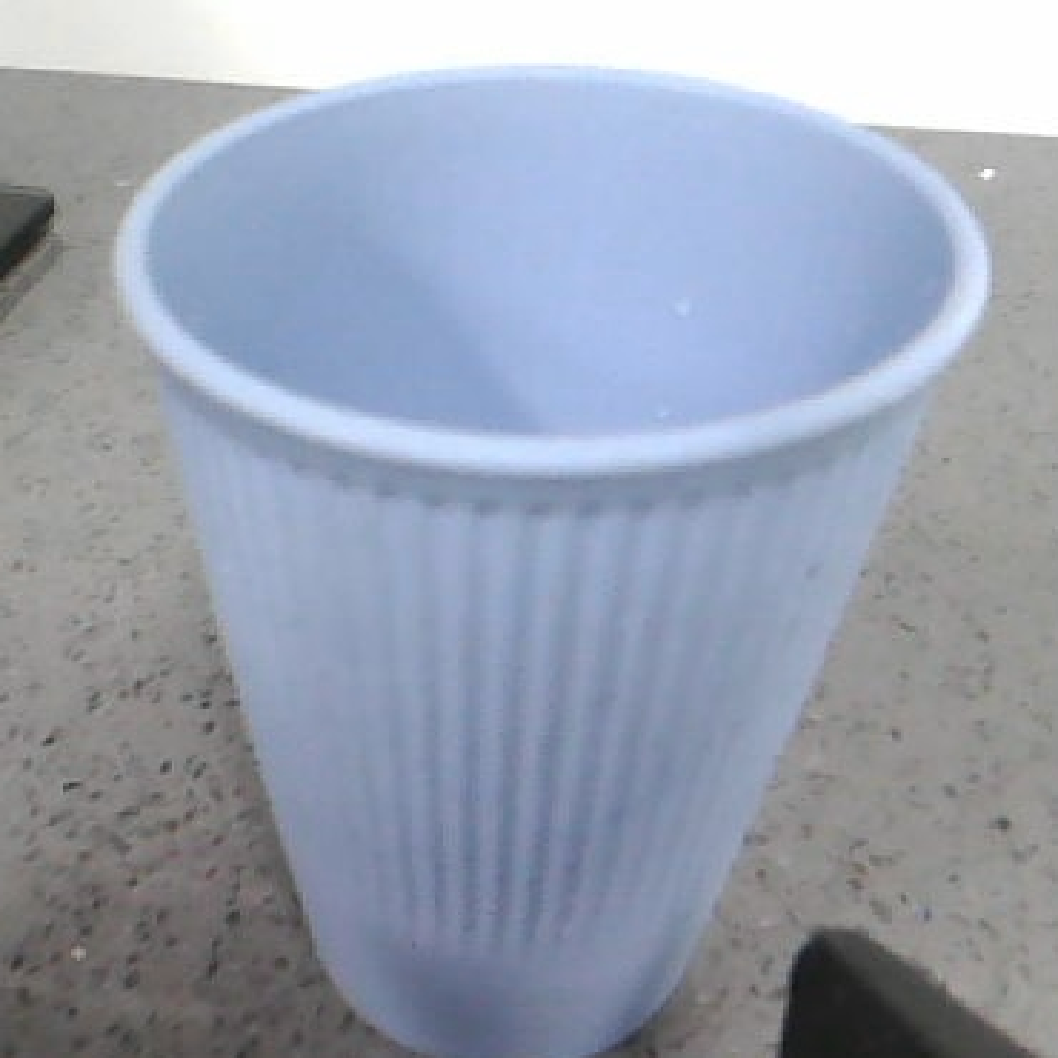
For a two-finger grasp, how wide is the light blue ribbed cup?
7.2 cm
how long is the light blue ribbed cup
10.3 cm
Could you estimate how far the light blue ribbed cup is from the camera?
18.6 cm
